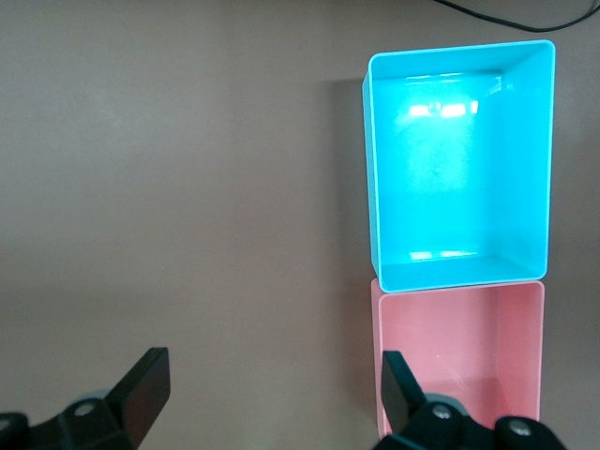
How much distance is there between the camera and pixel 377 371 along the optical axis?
61.9cm

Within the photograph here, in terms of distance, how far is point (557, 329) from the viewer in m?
0.63

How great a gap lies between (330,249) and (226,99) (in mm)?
290

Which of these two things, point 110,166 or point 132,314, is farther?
point 132,314

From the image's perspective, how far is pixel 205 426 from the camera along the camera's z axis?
652 mm

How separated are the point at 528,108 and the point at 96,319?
756 mm

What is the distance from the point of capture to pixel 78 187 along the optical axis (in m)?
0.58

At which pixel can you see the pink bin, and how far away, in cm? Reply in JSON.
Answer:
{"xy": [450, 319], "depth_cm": 62.7}

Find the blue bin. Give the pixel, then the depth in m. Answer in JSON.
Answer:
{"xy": [375, 169], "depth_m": 0.484}

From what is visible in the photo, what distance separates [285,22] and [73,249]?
496 millimetres

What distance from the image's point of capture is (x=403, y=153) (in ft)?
1.90

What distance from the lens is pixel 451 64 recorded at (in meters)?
0.51

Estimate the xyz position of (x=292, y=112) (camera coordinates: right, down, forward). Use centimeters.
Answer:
(-1.6, -17.8, 56.5)

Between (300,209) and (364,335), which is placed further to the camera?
(364,335)

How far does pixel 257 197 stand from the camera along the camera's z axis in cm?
58.6

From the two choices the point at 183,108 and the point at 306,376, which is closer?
the point at 183,108

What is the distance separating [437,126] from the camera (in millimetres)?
574

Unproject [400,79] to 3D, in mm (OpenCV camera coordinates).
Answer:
(153, -228, 560)

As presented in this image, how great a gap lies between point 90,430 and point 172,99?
1.786 ft
